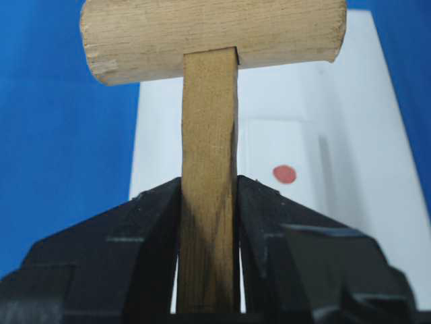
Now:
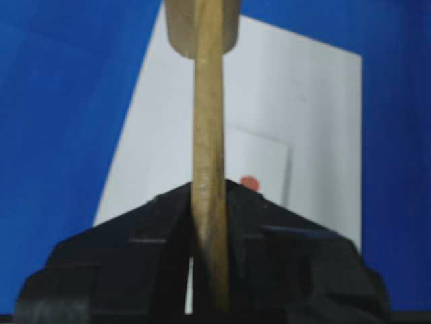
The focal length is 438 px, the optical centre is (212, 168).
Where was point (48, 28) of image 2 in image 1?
[30, 71]
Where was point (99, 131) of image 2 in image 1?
[102, 161]
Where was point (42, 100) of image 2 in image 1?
[36, 143]
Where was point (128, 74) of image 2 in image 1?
[120, 96]
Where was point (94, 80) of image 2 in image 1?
[86, 110]
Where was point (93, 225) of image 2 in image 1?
hidden
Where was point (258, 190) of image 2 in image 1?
[288, 181]
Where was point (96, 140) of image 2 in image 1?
[101, 171]
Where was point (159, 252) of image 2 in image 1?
on the gripper
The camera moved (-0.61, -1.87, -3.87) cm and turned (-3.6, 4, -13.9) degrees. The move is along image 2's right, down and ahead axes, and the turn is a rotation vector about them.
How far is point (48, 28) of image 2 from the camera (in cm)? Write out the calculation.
In image 1: (30, 71)
Lens distortion: small
Corrected for the turn = (30, 71) rotated by (3.6, -4, 13.9) degrees = (23, -9)
Shift in y = -9 - 28 = -37 px
Pixels from centre = -9 - 168 = -177 px
Depth = (focal length × move down - pixels from centre × move ahead) / shift = (438 × (-1.87) - (-177) × (-3.87)) / (-37) = (-819.06 - 684.99) / (-37) = -1504.05 / (-37) = 40.6 cm
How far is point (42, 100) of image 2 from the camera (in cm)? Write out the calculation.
In image 1: (36, 143)
Lens distortion: small
Corrected for the turn = (36, 143) rotated by (3.6, -4, 13.9) degrees = (13, 67)
Shift in y = 67 - 100 = -33 px
Pixels from centre = 67 - 168 = -101 px
Depth = (focal length × move down - pixels from centre × move ahead) / shift = (438 × (-1.87) - (-101) × (-3.87)) / (-33) = (-819.06 - 390.87) / (-33) = -1209.93 / (-33) = 36.7 cm
